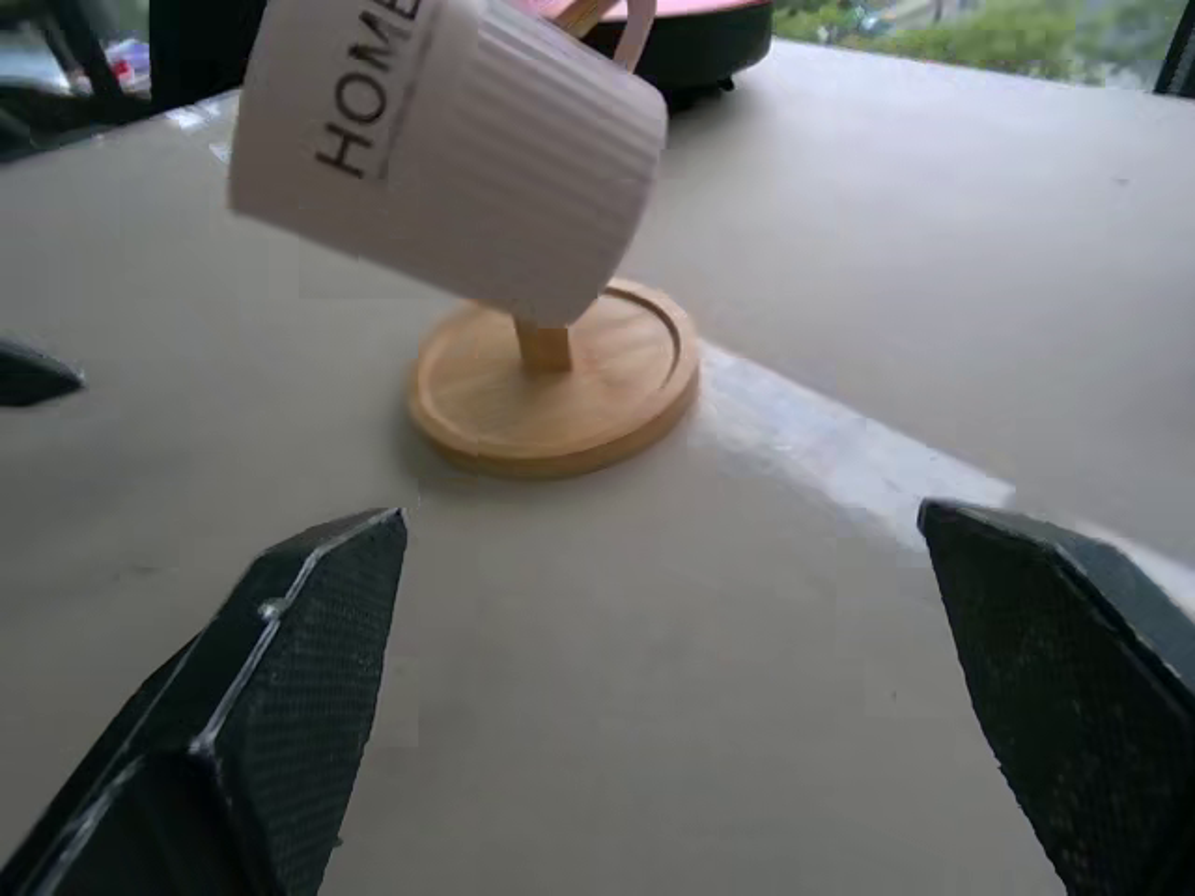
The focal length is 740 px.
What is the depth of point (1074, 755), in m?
0.069
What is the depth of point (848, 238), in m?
0.357
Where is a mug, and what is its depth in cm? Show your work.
Position in the image: (445, 140)
Edges: (251, 60), (642, 209)
Apparent size = √((642 - 251)² + (209 - 60)²) = 418 px
Physical size ≈ 10.1 cm
Distance from the camera = focal length · physical size / apparent size = 740 · 10.1 / 418 = 17.9 cm
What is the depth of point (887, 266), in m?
0.335
